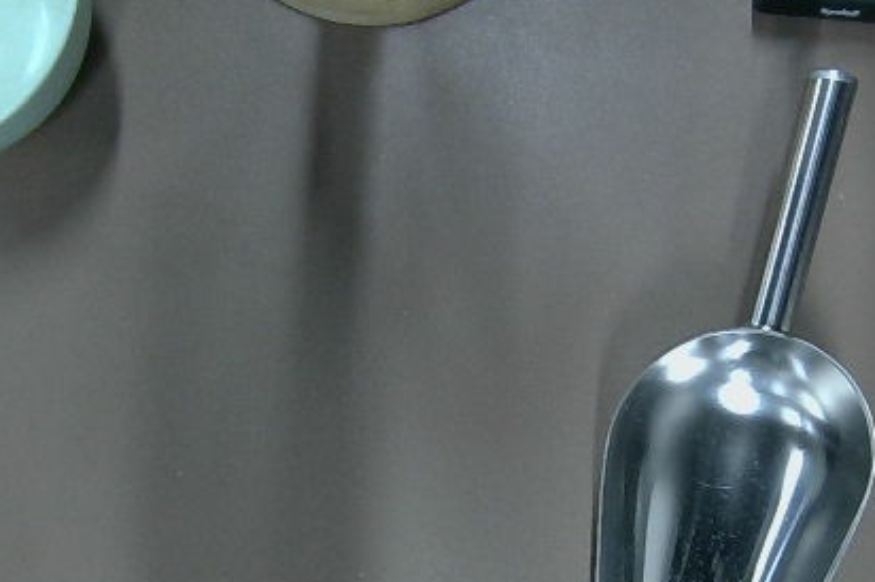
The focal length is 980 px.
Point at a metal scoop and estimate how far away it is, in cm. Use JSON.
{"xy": [740, 442], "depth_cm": 36.1}
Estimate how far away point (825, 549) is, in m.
0.367
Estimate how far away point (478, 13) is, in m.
0.402
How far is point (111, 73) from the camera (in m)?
0.399
